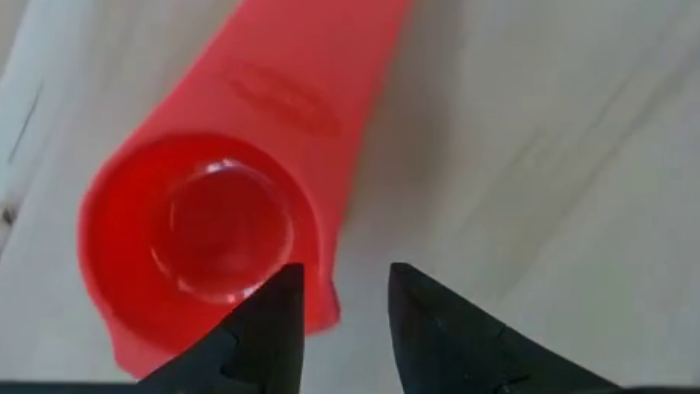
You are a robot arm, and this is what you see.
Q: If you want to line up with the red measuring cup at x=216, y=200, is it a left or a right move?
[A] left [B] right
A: A
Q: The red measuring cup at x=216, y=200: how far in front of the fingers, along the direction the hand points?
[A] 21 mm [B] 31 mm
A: B
